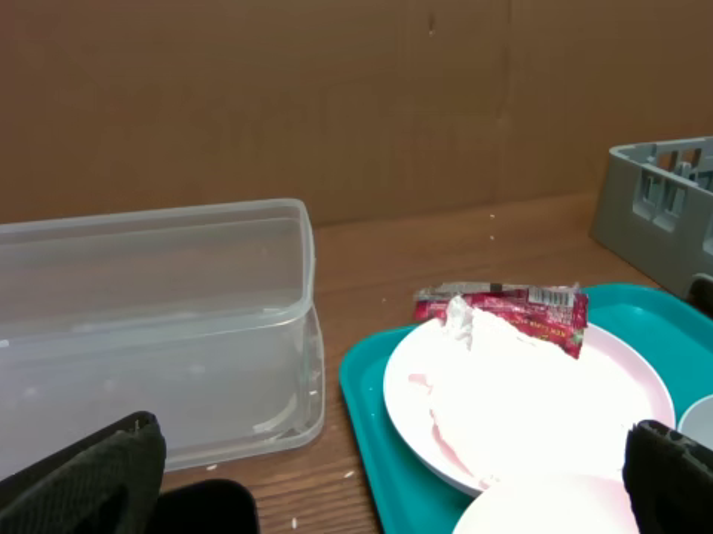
- the tub at (x=115, y=341) lateral position vs fingertips: Left by 14.5 cm.
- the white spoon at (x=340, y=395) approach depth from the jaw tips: Not in the image.
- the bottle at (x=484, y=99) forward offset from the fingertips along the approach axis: Not in this picture.
